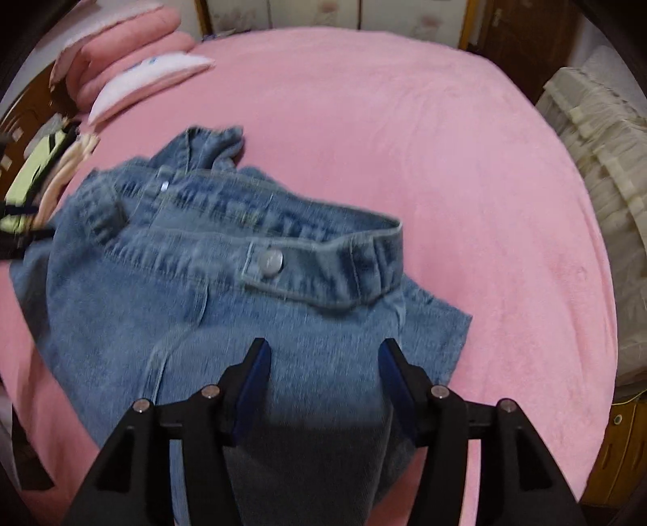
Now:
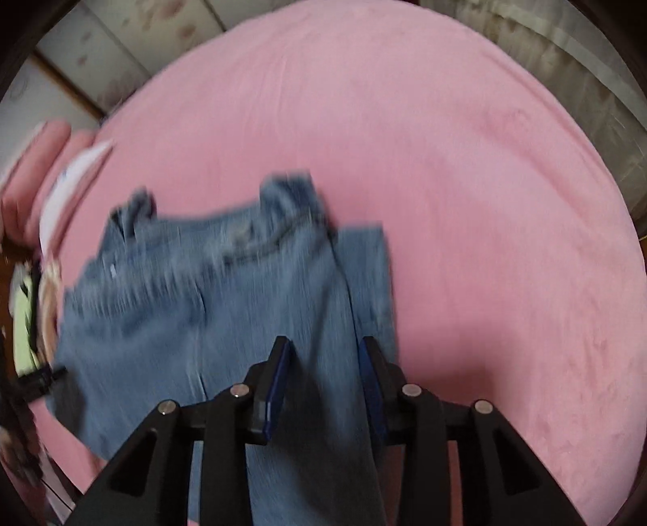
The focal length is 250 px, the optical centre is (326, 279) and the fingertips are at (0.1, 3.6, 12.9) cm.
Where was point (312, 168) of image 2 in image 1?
[428, 227]
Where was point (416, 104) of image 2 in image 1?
[519, 218]
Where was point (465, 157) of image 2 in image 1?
[536, 287]
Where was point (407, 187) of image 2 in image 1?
[494, 291]
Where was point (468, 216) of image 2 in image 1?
[522, 337]
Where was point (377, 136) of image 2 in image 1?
[485, 230]
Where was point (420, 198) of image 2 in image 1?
[499, 306]
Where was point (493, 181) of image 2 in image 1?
[545, 317]
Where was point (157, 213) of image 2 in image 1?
[242, 163]
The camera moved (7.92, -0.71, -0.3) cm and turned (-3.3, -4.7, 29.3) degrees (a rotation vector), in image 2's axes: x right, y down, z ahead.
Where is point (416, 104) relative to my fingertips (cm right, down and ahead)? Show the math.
Match in image 1: (519, 218)
Lens distortion: too large to triangulate
Depth ~ 19.0 cm
Right of the camera ~ 8.9 cm
Down from the camera ~ -17.3 cm
From the fingertips = (right, down, depth) - fingertips = (8.9, -17.3, 19.0) - (0.1, 3.6, 12.9) = (8.8, -20.9, 6.1) cm
Between the fingers? no
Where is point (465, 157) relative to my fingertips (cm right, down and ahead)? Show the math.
Match in image 1: (536, 287)
Lens distortion: too large to triangulate
Depth ~ 16.0 cm
Right of the camera ~ 11.2 cm
Down from the camera ~ -9.8 cm
From the fingertips = (right, down, depth) - fingertips = (11.2, -9.8, 16.0) - (0.1, 3.6, 12.9) = (11.1, -13.4, 3.1) cm
Between the fingers? no
